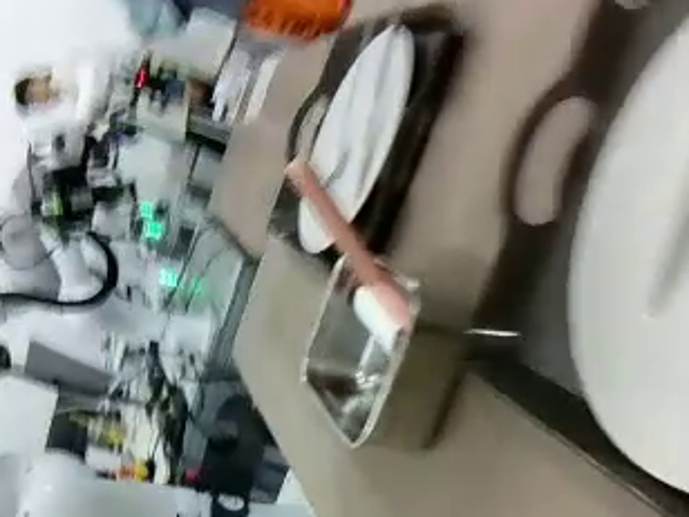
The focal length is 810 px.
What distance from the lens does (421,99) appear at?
74.2 cm

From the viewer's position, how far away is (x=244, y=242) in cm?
221.6

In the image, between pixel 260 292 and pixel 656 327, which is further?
pixel 260 292

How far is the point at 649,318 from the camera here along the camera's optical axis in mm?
378

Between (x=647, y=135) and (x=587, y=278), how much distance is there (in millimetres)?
85

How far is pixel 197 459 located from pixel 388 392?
71.29 inches

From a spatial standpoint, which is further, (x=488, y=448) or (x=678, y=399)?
(x=488, y=448)

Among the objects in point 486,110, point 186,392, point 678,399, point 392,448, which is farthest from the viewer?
point 186,392

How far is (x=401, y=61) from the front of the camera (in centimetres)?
79.8

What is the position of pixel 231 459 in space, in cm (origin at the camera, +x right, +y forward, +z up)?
(-32.4, 225.4, -57.2)

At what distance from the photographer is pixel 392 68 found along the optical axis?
0.83m

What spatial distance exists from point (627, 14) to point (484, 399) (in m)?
0.27

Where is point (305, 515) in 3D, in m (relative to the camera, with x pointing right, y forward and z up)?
(-0.053, 1.075, -0.352)

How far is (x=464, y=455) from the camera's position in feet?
1.72

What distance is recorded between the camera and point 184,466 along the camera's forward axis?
2.22 m

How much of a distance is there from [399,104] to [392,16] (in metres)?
0.20

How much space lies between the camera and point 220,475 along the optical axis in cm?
225.8

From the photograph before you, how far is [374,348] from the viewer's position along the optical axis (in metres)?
0.70

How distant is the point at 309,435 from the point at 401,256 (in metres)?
0.21

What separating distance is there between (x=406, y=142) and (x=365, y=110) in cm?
15.2

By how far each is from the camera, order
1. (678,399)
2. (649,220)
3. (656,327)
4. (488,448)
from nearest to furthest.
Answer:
(678,399), (656,327), (649,220), (488,448)

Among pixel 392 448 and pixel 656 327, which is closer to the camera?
pixel 656 327

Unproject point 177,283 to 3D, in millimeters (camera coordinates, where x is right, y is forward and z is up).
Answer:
(-614, 2956, -84)
